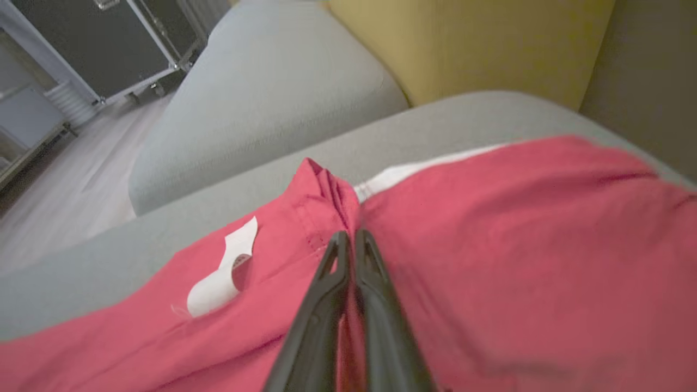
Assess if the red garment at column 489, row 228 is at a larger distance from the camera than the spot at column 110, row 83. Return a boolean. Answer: False
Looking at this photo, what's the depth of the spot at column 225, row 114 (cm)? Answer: Around 49.1 centimeters
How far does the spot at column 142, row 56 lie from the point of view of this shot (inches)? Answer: Around 75.6 inches
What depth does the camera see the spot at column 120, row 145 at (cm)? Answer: Around 169.9 centimeters
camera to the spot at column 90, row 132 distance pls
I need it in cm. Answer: Around 218.9 centimeters
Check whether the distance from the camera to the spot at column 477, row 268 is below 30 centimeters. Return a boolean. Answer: True
